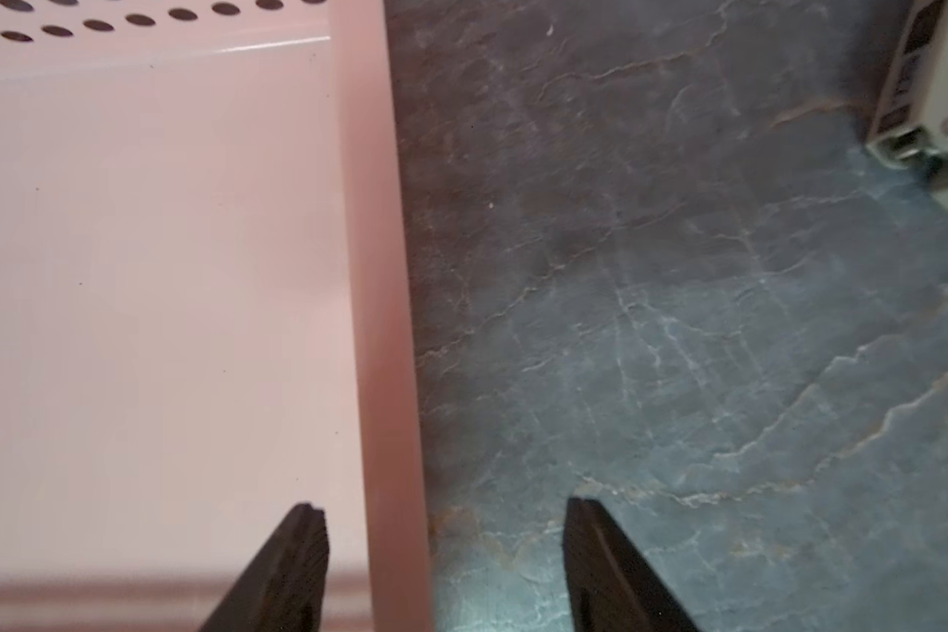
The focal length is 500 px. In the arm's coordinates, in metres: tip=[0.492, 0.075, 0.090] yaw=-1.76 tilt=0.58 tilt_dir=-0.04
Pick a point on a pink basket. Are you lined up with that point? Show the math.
Pink basket: at (386, 198)
Going straight down, the gripper lands at: (442, 532)
Gap right in the picture ~ -0.010 m
Gap up in the picture ~ 0.059 m
Picture right, in the arm's axes = (cos(yaw), sin(yaw)) = (cos(-1.76), sin(-1.76)) = (-0.188, -0.982)
Picture up, in the arm's axes = (-sin(yaw), cos(yaw)) = (0.982, -0.188)
Move = gap right * picture right + gap up * picture up = -0.010 * (-0.188, -0.982) + 0.059 * (0.982, -0.188) = (0.060, -0.001) m
Target = tip + move = (0.492, 0.075) + (0.060, -0.001) = (0.552, 0.074) m
Length of the move = sqrt(0.060**2 + (-0.001)**2) = 0.060 m
Lined up (within 0.02 m)? 0.060 >= 0.02, so no
